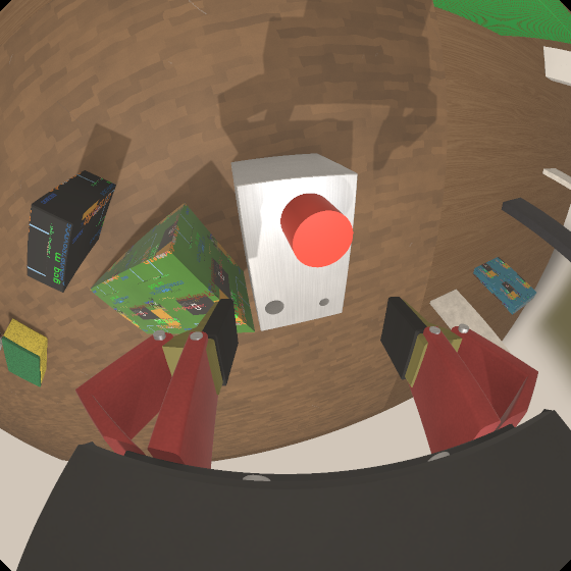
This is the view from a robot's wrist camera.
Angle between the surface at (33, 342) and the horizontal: 90°
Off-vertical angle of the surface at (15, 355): 90°
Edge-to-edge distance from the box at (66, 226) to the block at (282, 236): 9.4 centimeters
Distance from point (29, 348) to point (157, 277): 26.0 centimeters
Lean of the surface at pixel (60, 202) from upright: 0°
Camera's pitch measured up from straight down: 42°
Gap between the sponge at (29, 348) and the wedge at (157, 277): 13.6 centimeters
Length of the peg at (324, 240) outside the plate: 2.7 centimeters
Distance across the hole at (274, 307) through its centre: 1.4 centimeters
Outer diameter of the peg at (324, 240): 3.3 centimeters
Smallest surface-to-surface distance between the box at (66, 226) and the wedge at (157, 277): 2.8 centimeters
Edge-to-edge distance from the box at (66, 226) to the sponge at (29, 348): 18.9 centimeters
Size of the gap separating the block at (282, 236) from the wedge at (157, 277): 0.4 centimeters
